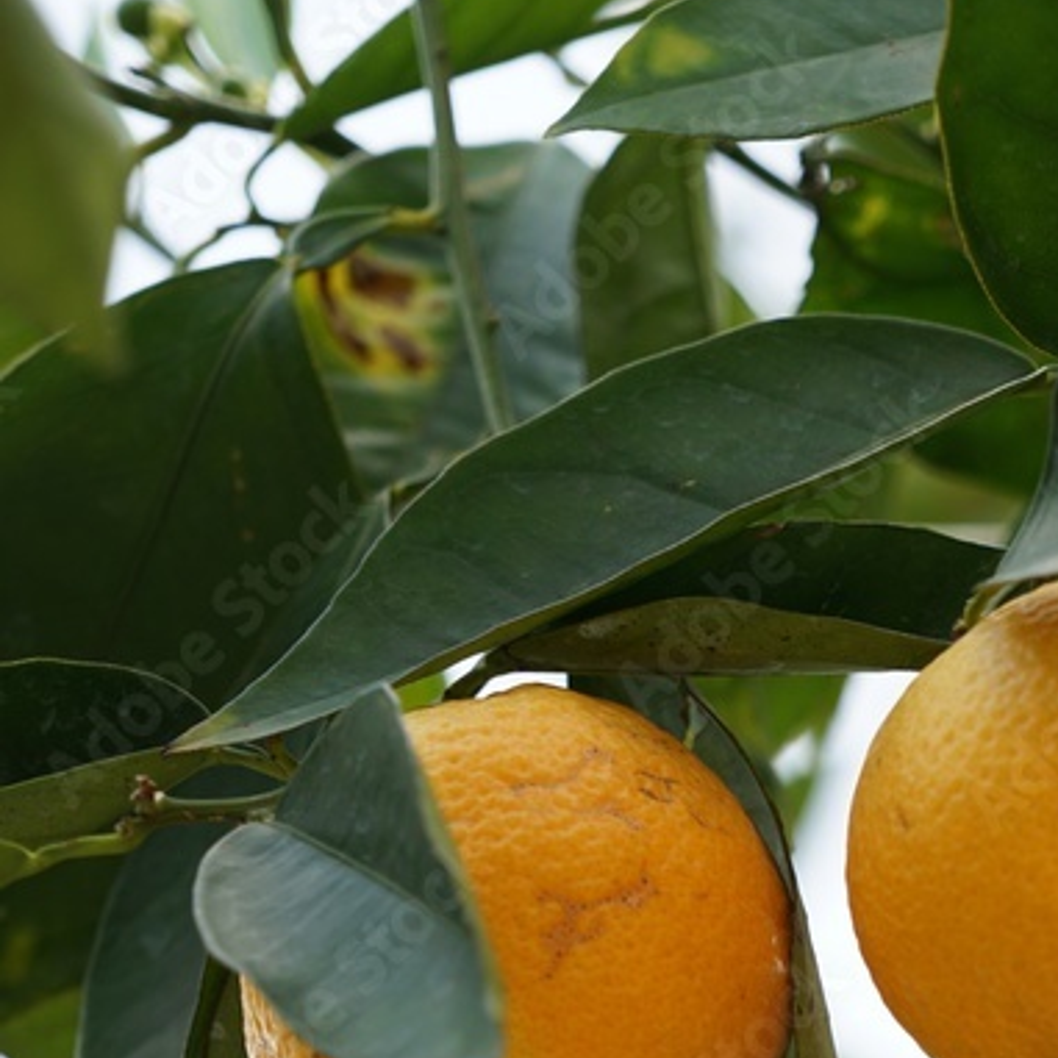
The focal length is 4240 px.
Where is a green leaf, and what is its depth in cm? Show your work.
Position in the image: (623, 490)
Edges: (201, 734), (984, 340)
Size in pixels = sqrt((984 - 201)^2 + (734 - 340)^2) = 877 px
Physical size ≈ 10.1 cm
Depth = focal length * physical size / size in pixels = 4240 * 10.1 / 877 = 48.8 cm
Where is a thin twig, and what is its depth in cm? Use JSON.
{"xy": [456, 181], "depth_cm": 55.6}
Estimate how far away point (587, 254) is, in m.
0.630
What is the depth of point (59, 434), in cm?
56.2
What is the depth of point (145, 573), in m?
0.562
